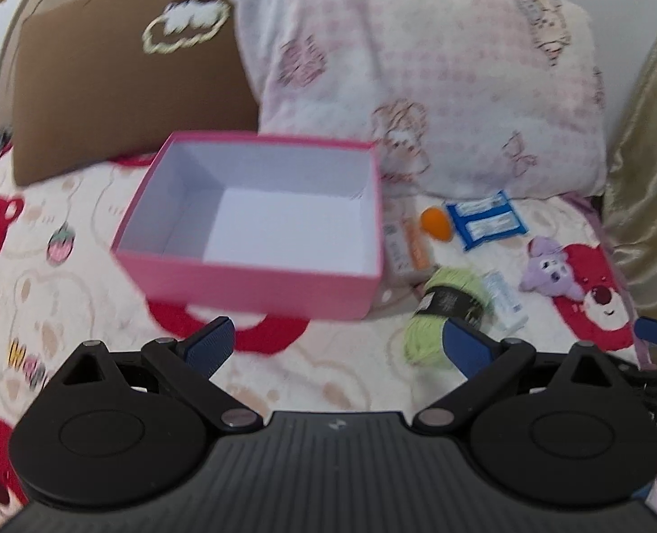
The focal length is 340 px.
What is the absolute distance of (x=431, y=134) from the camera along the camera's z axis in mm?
497

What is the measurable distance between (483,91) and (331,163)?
0.294 m

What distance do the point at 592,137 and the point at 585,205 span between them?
14.5cm

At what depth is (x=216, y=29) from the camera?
0.423m

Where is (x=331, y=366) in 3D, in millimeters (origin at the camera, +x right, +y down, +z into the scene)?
(3, 114, 371)

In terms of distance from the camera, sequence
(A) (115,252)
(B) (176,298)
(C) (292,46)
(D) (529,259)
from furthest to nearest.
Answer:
(D) (529,259) > (C) (292,46) > (B) (176,298) > (A) (115,252)

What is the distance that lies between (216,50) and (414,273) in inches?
18.59

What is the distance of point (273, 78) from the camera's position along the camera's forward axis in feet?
1.485

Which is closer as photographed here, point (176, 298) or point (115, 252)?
point (115, 252)

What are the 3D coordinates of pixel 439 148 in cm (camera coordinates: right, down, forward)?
(18.3, -19.3, 50.8)

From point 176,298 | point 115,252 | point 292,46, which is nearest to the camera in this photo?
point 115,252

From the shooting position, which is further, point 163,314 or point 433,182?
point 433,182

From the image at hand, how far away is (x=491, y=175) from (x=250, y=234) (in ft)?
1.379

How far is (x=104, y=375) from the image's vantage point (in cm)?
6.9

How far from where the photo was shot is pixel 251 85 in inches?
19.59

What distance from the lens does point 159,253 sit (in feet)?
1.415

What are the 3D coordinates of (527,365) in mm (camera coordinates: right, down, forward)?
(55, 29, 79)

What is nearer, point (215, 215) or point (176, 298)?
point (176, 298)

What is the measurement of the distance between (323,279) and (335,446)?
0.277m

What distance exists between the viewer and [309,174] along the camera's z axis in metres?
0.486

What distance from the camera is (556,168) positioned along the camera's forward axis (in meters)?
0.518

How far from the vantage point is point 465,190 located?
0.534m

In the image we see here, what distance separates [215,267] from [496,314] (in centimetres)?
35.7
